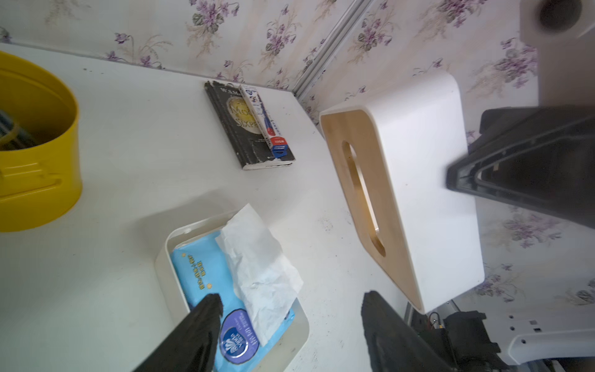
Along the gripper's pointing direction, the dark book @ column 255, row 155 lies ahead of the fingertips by 0.349 metres.
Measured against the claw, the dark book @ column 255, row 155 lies left.
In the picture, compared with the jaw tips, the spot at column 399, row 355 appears lower.
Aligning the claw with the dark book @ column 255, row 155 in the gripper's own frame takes 0.080 metres to the left and 0.060 metres down.
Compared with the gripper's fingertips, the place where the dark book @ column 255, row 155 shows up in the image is higher.
